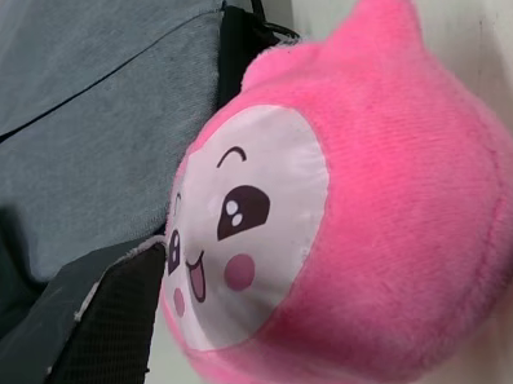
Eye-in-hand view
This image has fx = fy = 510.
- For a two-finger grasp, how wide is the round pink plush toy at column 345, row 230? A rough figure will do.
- approx. 3 in
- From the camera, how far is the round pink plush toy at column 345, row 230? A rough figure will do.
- approx. 3 in
